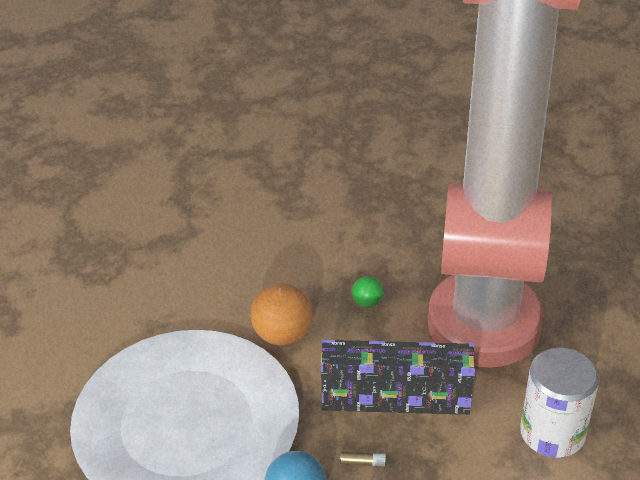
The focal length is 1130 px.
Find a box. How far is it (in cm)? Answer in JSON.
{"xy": [397, 377], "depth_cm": 126.8}
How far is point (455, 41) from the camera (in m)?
1.863
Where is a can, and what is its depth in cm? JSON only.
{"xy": [559, 402], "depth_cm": 119.2}
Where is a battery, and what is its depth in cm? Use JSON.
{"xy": [363, 458], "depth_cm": 125.2}
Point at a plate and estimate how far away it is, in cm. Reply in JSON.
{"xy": [185, 411], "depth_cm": 131.6}
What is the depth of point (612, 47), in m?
1.841
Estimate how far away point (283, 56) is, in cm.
184.2
